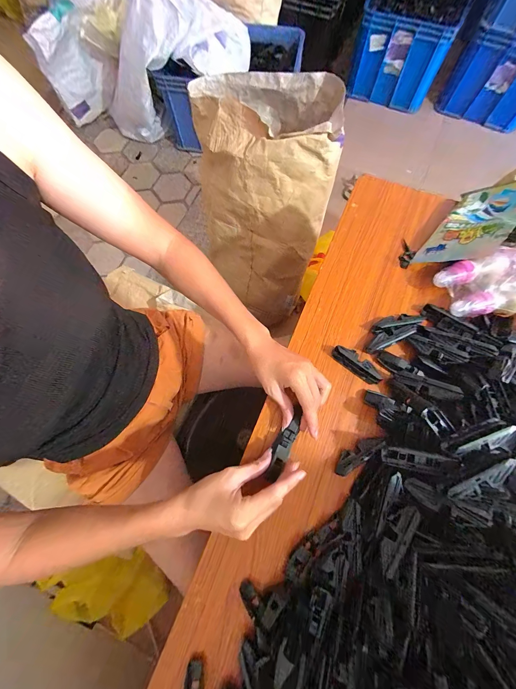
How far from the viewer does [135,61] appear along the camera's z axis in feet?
3.485

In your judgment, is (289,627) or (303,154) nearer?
(289,627)

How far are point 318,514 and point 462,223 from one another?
448 millimetres

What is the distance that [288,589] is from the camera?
0.280 m

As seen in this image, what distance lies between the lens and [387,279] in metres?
0.403

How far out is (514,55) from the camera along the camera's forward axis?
107.5cm

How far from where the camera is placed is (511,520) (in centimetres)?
24.1

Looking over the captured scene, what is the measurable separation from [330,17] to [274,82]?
4.322 feet

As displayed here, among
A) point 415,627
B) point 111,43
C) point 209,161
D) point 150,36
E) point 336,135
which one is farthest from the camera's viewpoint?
point 111,43

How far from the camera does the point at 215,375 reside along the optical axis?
0.552 metres

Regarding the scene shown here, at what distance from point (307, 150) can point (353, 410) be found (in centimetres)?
53.0

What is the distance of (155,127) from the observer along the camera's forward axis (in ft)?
4.356

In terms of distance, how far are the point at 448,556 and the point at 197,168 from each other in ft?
5.406

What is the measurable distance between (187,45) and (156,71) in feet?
0.578

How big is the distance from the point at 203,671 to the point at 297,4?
2441mm

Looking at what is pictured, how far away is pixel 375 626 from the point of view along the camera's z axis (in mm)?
250

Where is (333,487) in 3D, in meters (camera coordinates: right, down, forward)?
(0.094, 0.178, 0.323)

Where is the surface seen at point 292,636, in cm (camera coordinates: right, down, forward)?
(3.4, 28.9, 25.6)

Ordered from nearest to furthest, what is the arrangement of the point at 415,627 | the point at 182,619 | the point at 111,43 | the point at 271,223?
1. the point at 415,627
2. the point at 182,619
3. the point at 271,223
4. the point at 111,43

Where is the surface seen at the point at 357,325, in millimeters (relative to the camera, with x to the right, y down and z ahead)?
(145, -27, 379)

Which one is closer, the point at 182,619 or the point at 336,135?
the point at 182,619

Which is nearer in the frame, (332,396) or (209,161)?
(332,396)

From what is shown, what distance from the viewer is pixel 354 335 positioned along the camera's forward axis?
0.373m
